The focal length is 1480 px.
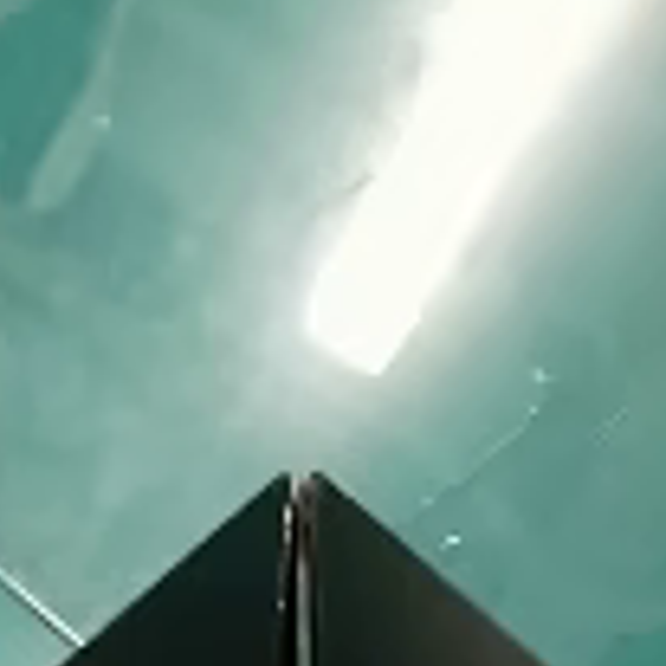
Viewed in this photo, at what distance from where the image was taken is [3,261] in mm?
503

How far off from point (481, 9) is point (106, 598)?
23.7 cm

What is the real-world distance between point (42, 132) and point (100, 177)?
2.7 centimetres

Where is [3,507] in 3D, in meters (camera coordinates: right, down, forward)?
(-0.117, 0.062, 0.522)

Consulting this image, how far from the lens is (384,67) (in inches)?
17.14

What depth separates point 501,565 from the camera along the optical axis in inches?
17.77

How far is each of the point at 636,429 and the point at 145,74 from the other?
0.612 feet

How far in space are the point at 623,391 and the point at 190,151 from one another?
0.498ft

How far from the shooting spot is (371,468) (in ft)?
1.515

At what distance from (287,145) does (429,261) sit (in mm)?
57

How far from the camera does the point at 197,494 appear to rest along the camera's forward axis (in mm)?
490

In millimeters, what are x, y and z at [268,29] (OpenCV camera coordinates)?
(-20, -92, 448)

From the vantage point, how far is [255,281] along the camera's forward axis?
46.5 cm

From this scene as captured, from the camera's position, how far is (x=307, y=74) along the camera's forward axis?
446mm

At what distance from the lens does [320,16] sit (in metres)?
0.440

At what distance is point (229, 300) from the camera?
0.470m

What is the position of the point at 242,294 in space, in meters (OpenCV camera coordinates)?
(-0.029, -0.012, 0.468)

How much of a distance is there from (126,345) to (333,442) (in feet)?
0.257
